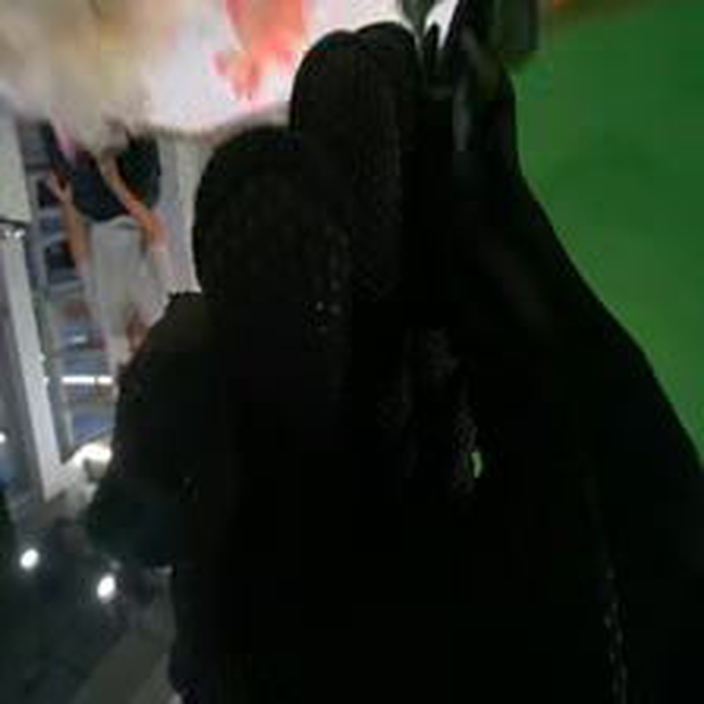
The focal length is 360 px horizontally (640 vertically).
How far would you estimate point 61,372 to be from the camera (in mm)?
3947

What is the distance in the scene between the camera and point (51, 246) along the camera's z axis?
3711mm

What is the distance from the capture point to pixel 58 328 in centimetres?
385.8

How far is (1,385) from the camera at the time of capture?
3.83 metres

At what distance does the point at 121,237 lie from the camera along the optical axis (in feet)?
7.15

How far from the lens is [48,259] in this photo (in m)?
3.74

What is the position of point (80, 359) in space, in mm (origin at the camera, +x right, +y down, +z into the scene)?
(-3037, 63, 3883)

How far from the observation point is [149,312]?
2380mm

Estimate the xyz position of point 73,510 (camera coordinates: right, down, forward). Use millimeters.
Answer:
(-3294, 1060, 4116)

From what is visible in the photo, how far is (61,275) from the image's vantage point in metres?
3.75

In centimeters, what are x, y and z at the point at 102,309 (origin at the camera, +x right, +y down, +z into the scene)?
(-158.1, -14.1, 219.9)

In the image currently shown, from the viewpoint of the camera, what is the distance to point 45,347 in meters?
3.88
